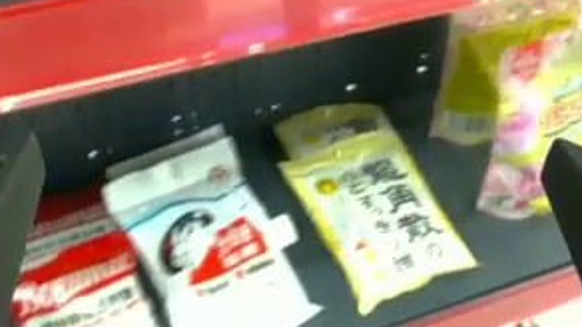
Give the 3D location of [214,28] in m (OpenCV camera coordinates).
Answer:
(-0.033, -0.057, 0.282)

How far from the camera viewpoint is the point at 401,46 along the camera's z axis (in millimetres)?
785

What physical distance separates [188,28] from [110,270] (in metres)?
0.365

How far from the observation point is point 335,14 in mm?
299

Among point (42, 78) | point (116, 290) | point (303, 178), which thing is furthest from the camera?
point (303, 178)

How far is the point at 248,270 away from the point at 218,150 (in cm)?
13.9

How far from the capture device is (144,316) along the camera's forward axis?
1.877 feet

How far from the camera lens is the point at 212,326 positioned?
58.6 centimetres

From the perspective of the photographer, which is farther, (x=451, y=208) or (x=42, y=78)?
(x=451, y=208)

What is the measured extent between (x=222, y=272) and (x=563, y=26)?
43.8 cm

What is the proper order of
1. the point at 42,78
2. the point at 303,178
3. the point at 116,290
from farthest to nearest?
the point at 303,178 > the point at 116,290 > the point at 42,78

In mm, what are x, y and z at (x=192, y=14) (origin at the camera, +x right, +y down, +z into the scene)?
(-42, -62, 276)

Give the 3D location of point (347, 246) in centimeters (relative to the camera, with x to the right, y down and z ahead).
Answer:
(5.5, 8.3, 65.2)

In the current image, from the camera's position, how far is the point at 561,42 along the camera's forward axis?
63.4 cm

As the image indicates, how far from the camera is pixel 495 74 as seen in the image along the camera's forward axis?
71.5 centimetres

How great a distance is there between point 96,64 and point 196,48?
4.3 centimetres

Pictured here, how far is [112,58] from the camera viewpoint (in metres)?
0.271

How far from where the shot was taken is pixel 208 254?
615mm

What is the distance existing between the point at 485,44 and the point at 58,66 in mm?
525

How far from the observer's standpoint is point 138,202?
638 millimetres

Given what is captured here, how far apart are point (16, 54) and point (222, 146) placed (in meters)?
0.432
